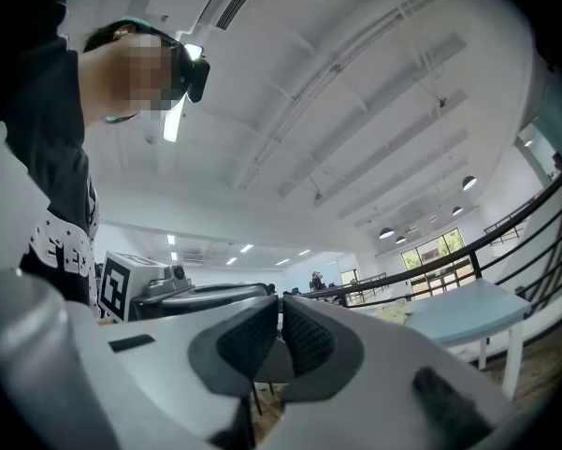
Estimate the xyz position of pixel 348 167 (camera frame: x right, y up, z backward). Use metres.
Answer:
(1.848, 1.579, -3.527)

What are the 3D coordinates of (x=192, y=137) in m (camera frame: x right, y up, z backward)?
(-1.535, 1.506, -1.994)

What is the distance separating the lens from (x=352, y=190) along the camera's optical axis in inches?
169.52

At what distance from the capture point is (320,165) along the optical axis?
9.943 feet

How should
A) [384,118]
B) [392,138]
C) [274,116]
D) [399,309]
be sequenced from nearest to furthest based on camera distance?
[399,309], [274,116], [384,118], [392,138]

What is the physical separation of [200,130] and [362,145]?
3.433 meters

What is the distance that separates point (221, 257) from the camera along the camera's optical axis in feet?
18.874

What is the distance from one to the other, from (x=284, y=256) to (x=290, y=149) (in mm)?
4465

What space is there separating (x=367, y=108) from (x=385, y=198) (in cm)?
378.7

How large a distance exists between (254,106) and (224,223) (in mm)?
2169

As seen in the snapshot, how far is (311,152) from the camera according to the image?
2915mm

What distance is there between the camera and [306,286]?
5.613 m

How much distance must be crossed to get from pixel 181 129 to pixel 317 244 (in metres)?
4.270

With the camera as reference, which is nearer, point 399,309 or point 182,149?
point 399,309

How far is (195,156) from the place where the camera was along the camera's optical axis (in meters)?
2.308

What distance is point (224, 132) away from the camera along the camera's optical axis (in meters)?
2.085

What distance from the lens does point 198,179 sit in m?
2.712

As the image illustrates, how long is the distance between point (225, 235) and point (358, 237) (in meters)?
6.122

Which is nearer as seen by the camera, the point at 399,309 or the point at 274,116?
the point at 399,309

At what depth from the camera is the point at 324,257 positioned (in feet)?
19.740

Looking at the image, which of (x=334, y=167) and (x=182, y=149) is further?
(x=334, y=167)

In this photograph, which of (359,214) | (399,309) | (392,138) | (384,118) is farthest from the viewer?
(359,214)

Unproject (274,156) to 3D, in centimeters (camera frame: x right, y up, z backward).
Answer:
(-14.2, 146.5, -286.1)
